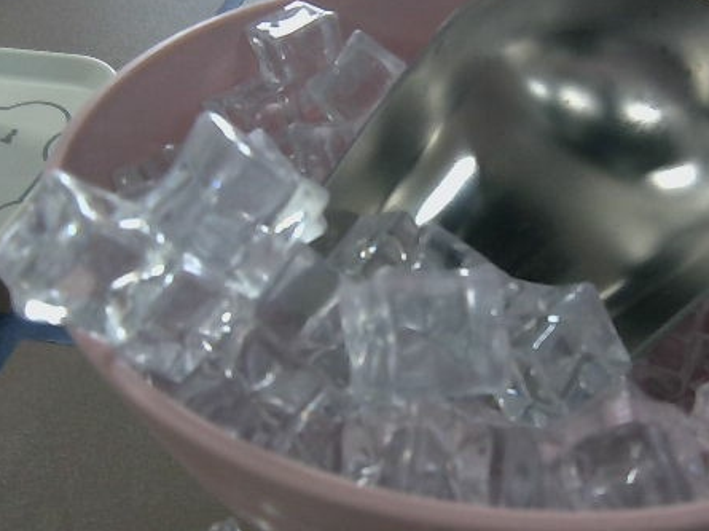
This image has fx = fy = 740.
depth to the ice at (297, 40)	21.8 cm.
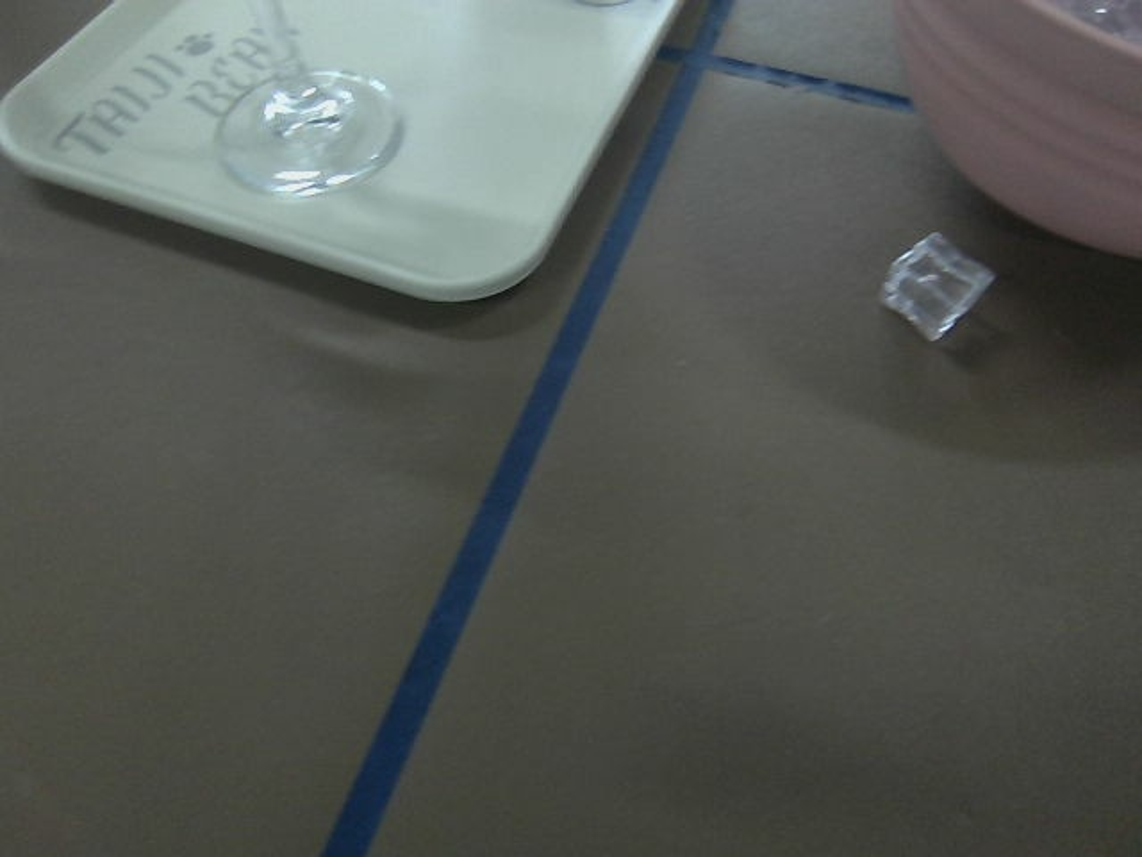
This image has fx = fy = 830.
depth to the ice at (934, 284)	28.6 cm.
